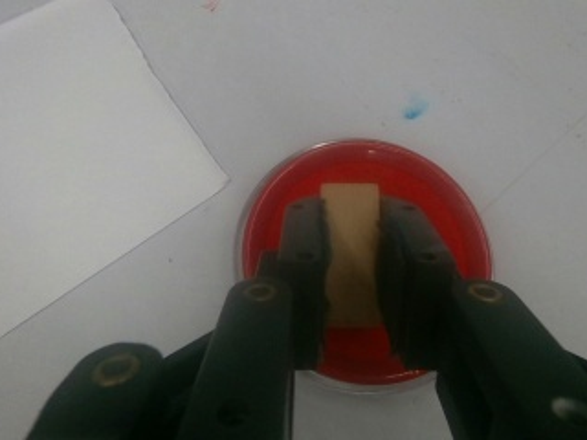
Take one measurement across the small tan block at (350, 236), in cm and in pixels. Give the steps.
True size ≈ 3.8 cm
Endpoints: (350, 183), (352, 328)
Size in pixels = √((352 − 350)² + (328 − 183)²) = 145 px
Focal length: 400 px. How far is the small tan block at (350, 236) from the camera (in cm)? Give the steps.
Distance from the camera = focal length × true size ÷ size in pixels = 400 × 3.8 ÷ 145 = 10.5 cm
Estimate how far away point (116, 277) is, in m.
0.12
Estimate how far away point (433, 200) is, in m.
0.13
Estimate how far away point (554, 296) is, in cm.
13.6
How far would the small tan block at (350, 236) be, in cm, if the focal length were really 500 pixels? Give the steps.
Distance from the camera = focal length × true size ÷ size in pixels = 500 × 3.8 ÷ 145 = 13.1 cm
